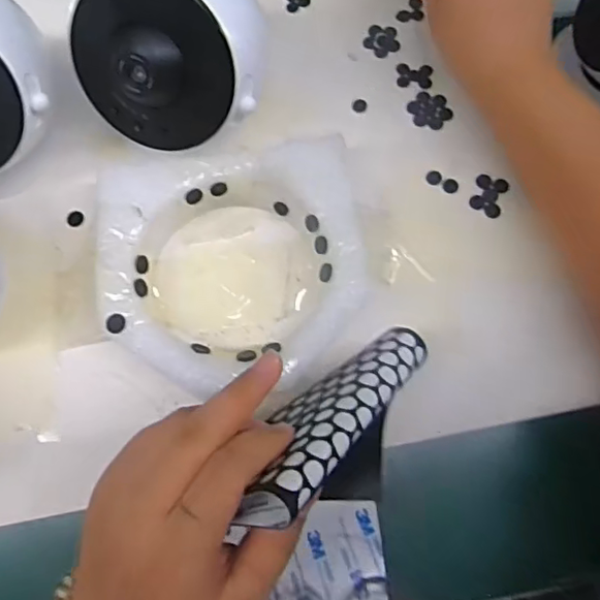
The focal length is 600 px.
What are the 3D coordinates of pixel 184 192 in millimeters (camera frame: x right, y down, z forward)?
(-67, -63, 337)

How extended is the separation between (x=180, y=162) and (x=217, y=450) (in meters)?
0.17

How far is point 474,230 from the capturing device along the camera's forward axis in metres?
0.39

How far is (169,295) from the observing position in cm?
35.8

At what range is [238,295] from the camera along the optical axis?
0.36 meters

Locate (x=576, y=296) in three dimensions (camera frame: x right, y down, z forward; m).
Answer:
(0.153, -0.005, 0.348)

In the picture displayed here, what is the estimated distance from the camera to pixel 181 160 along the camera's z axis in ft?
1.10

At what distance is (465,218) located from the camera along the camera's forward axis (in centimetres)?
38.7

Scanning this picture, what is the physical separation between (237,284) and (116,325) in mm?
79

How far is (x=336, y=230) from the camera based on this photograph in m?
0.34

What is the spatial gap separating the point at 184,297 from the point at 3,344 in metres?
0.10

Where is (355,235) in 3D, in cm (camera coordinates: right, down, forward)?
(3.0, -3.8, 33.8)

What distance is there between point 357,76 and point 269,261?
0.490ft

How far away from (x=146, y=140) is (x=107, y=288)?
8.5cm

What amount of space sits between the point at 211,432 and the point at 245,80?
17.1 cm

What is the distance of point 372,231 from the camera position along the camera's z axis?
37.9 centimetres

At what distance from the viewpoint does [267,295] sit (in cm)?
36.4

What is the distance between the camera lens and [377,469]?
13.54 inches
